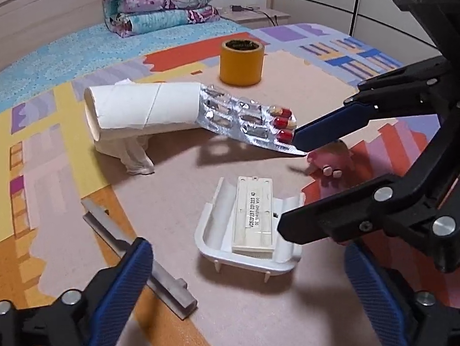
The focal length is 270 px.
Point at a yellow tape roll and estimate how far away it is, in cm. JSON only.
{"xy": [242, 56], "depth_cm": 26.2}
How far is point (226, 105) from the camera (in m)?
0.216
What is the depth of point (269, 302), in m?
0.133
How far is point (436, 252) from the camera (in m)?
0.065
